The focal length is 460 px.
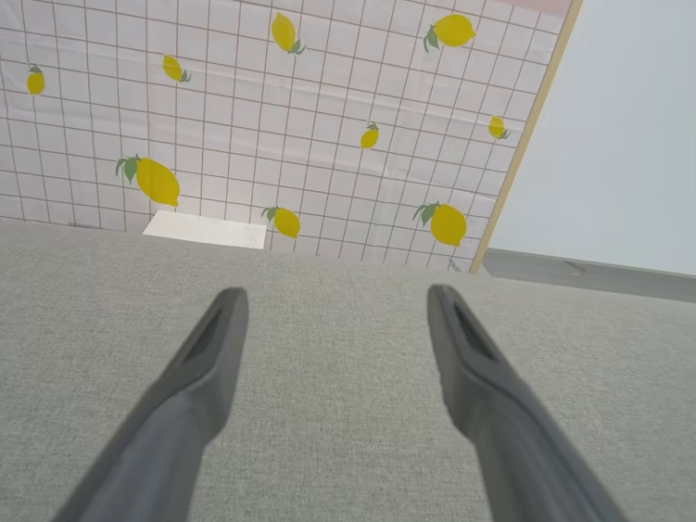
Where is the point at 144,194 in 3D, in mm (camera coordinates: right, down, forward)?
(-403, -134, 875)

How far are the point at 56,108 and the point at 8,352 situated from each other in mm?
694

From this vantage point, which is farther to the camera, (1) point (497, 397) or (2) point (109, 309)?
(2) point (109, 309)

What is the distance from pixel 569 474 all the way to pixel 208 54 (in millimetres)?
835

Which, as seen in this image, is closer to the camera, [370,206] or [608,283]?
[370,206]

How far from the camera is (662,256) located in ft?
4.197

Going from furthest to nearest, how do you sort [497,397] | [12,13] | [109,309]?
[12,13] > [109,309] > [497,397]

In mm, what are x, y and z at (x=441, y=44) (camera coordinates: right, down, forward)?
(160, -375, 794)

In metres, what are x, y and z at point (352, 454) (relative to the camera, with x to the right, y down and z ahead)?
(0.002, 0.101, 0.237)

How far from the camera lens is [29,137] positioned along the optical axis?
31.32 inches

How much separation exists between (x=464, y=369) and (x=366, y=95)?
79.9 cm

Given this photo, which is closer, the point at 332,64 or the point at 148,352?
the point at 148,352

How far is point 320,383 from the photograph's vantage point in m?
0.277

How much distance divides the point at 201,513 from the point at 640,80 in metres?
1.204

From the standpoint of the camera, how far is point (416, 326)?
13.85 inches

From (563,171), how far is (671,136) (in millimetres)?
259

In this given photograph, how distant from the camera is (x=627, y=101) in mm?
1045

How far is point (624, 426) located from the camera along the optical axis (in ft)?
0.972

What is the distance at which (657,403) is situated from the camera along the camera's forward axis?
1.064ft

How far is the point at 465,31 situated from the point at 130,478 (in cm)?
87.4

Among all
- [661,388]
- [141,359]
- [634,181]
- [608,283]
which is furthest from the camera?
[608,283]

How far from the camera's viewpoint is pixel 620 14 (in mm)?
949

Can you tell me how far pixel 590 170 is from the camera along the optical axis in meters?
1.125
